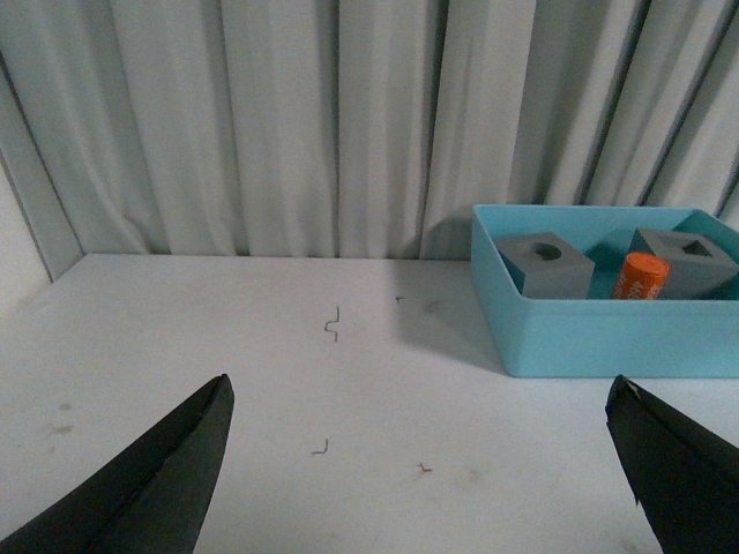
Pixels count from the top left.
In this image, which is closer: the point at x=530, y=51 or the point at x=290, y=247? the point at x=530, y=51
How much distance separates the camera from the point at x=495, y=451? 40.3 cm
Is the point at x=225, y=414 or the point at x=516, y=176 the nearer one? the point at x=225, y=414
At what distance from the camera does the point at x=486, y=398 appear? 45.7 cm
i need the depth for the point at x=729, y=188 62.9 cm
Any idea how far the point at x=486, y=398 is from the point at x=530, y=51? 40.6 cm
